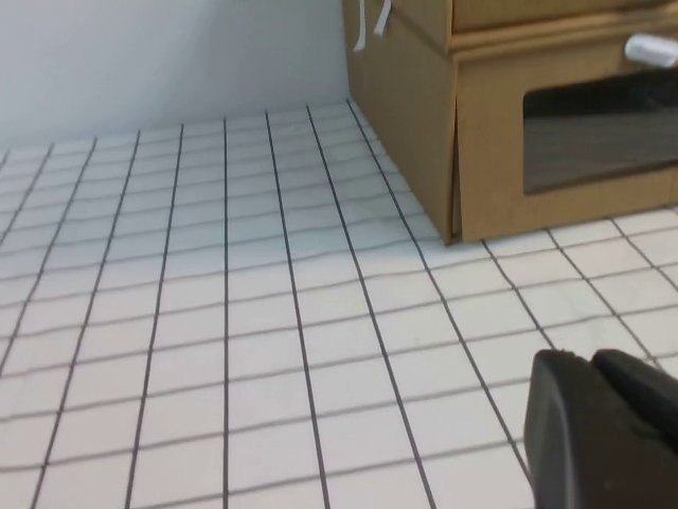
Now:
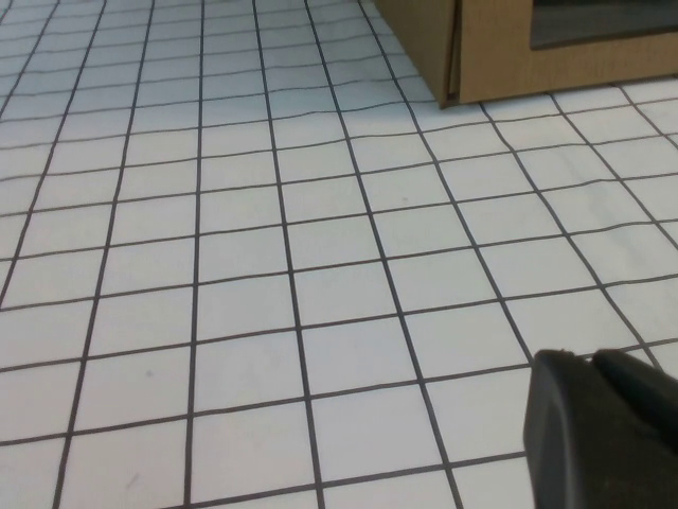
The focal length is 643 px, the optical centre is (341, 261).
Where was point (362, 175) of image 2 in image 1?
[376, 315]
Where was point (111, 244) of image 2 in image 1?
[148, 394]
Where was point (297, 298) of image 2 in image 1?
[320, 446]
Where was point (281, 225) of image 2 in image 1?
[303, 369]
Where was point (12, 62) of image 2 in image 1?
[52, 210]
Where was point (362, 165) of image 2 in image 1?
[376, 306]
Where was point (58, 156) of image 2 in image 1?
[98, 305]
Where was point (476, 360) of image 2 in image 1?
[491, 507]
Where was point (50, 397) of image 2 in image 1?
out of view
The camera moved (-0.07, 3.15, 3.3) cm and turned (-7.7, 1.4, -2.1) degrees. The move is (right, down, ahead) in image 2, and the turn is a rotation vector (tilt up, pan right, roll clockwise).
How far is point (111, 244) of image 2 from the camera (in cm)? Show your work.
Same point in image 1: (148, 394)
Lens distortion: small
Corrected for the turn = (148, 394) rotated by (7.7, -1.4, 2.1) degrees = (131, 299)
Parallax in y = 299 - 244 = 55 px
Pixels from centre = 299 - 261 = 38 px
Depth = (focal length · move down - pixels from centre · move ahead) / parallax = (643 · 3.15 - 38 · 3.3) / 55 = (2025.45 - 125.4) / 55 = 1900.05 / 55 = 34.5 cm
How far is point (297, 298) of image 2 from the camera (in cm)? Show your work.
Same point in image 1: (320, 446)
Lens distortion: small
Corrected for the turn = (320, 446) rotated by (7.7, -1.4, 2.1) degrees = (300, 354)
Parallax in y = 354 - 298 = 56 px
Pixels from centre = 354 - 261 = 93 px
Depth = (focal length · move down - pixels from centre · move ahead) / parallax = (643 · 3.15 - 93 · 3.3) / 56 = (2025.45 - 306.9) / 56 = 1718.55 / 56 = 30.7 cm
